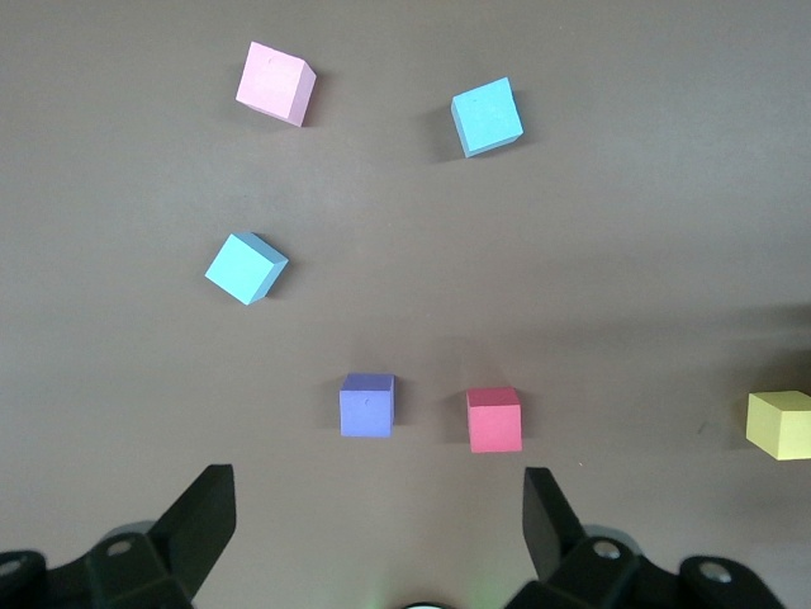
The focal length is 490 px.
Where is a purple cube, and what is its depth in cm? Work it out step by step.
Position in the image: (368, 393)
Endpoints: (366, 373), (366, 437)
Size in the image = 437 - 373 = 64 px
Real size ≈ 7.9 cm
Distance = focal length · real size / size in the image = 490 · 7.9 / 64 = 60.5 cm
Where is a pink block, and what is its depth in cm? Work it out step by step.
Position in the image: (276, 81)
Endpoints: (243, 72), (310, 96)
Size in the image = √((310 - 243)² + (96 - 72)²) = 71 px
Real size ≈ 7.5 cm
Distance = focal length · real size / size in the image = 490 · 7.5 / 71 = 51.8 cm
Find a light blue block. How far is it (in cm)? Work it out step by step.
Position in the image: (246, 267)
Endpoints: (228, 292), (263, 243)
Size in the image = √((263 - 228)² + (292 - 243)²) = 60 px
Real size ≈ 7.1 cm
Distance = focal length · real size / size in the image = 490 · 7.1 / 60 = 58.0 cm
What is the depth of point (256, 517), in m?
0.692
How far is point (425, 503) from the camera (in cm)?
67.6
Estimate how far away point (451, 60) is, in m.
0.565
